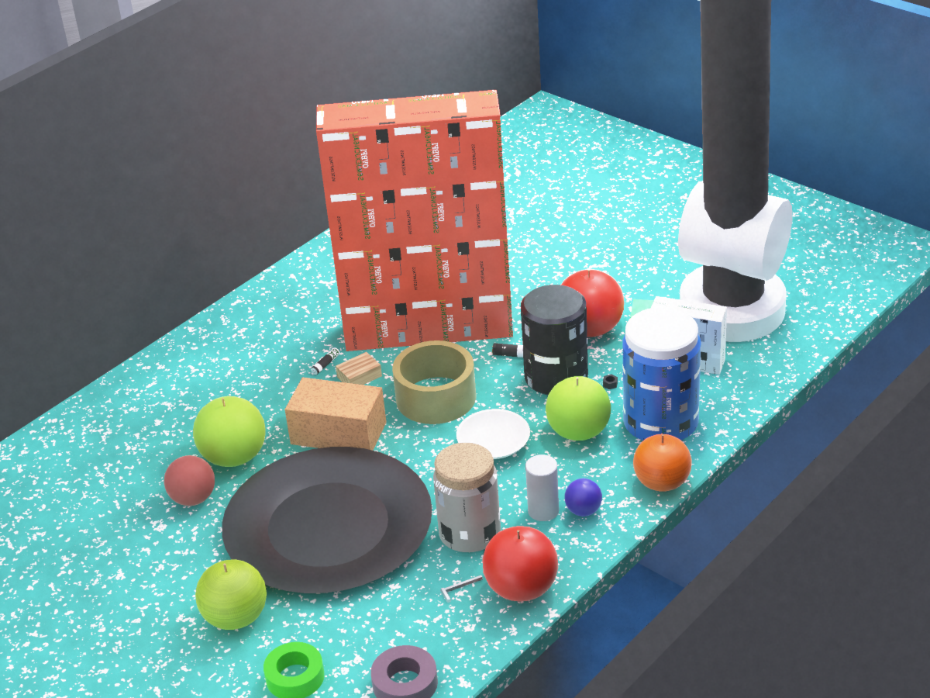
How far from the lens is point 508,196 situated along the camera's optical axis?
2284 mm

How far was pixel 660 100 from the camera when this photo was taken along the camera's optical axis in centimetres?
235.5

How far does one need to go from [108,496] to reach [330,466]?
0.246m

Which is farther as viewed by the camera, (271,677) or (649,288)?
(649,288)

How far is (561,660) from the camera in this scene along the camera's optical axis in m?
2.783

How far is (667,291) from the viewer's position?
2.092 m

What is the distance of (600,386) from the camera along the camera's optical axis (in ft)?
6.116

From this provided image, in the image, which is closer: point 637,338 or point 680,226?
point 637,338

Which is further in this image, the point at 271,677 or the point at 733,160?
the point at 733,160

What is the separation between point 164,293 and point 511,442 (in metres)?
0.485

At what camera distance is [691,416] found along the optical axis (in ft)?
6.084

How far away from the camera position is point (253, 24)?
2.007 meters

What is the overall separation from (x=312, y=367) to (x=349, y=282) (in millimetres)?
112

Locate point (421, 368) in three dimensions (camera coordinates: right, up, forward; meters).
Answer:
(-0.050, -0.023, 1.975)

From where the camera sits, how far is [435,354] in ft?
6.452

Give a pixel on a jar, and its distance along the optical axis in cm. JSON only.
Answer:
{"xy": [661, 374], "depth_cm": 180.1}

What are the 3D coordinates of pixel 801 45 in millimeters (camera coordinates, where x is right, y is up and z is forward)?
(426, 384, 2144)

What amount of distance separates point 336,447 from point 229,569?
0.833 ft
